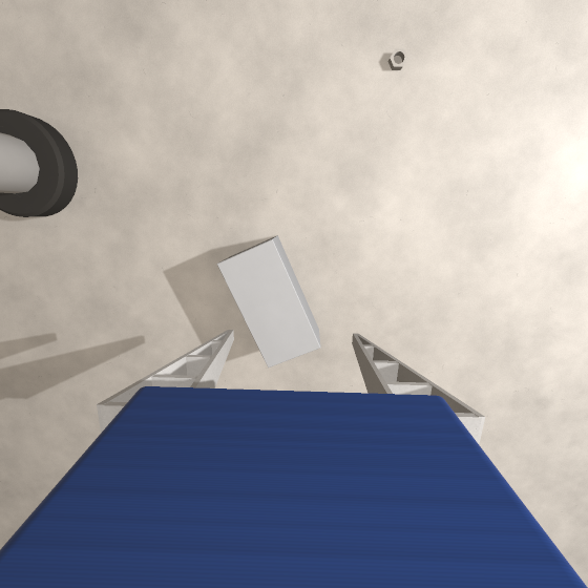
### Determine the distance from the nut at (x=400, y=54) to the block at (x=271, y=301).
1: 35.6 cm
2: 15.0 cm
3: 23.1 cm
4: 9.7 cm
3

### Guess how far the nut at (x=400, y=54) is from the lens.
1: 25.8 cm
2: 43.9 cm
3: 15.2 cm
1

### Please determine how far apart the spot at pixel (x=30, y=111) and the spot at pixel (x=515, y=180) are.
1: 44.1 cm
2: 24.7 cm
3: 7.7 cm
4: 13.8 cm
1

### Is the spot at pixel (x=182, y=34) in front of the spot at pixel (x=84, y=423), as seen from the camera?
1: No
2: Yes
2

